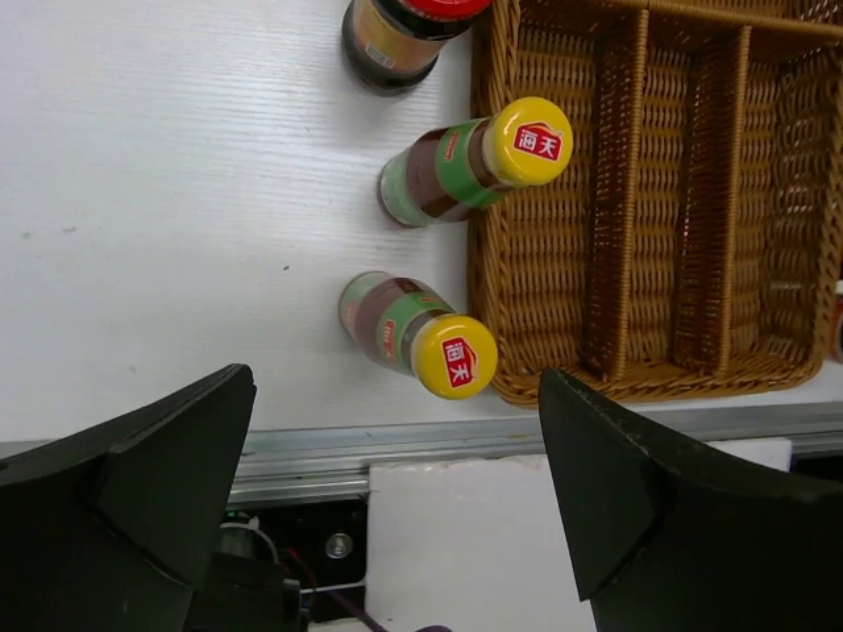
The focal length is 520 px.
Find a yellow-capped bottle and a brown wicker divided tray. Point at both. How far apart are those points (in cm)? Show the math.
Yellow-capped bottle: pixel (461, 167), depth ≈ 22.5 cm
Brown wicker divided tray: pixel (672, 270), depth ≈ 42.7 cm
Difference in the image plane ≈ 19.7 cm
Depth difference = 42.7 - 22.5 = 20.2 cm
Total distance = sqrt(difference in the image plane^2 + depth difference^2) = sqrt(19.7^2 + 20.2^2) = 28.2 cm
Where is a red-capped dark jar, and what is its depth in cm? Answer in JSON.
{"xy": [393, 38], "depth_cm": 27.2}
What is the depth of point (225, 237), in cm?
34.7
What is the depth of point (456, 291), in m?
0.39
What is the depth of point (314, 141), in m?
0.35
